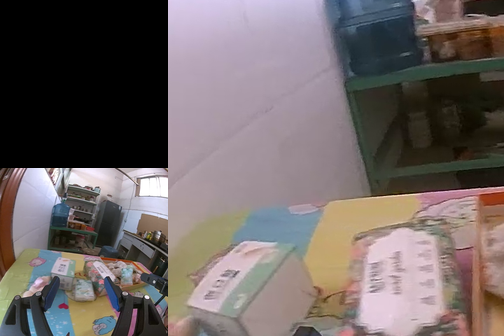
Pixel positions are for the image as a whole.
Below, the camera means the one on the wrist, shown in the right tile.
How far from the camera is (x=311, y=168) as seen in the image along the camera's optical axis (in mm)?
1067

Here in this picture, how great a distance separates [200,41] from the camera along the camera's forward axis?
2.235 ft

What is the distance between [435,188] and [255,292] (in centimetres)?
140.5

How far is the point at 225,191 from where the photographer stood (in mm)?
720

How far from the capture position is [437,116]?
1.96m

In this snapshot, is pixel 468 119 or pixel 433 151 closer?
pixel 433 151

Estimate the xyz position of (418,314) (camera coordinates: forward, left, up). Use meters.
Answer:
(0.225, -0.049, -0.090)

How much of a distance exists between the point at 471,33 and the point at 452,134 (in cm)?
80.8

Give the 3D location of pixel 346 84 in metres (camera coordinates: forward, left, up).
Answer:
(1.349, -0.029, 0.292)

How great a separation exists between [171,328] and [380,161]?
4.544 ft

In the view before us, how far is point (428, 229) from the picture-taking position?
0.31 m

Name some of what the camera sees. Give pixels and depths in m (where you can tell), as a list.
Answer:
- green shelf (465, 114): 2.016 m
- blue water jug (378, 16)
- floral tissue pack (403, 293): 0.246 m
- white-green tissue box (251, 293): 0.289 m

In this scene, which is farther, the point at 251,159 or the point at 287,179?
the point at 287,179

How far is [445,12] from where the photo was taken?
160.1 centimetres

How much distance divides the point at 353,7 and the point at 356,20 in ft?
0.16

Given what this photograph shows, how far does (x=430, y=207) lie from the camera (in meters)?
0.45

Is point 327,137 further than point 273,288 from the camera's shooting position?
Yes

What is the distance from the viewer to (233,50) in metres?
0.78
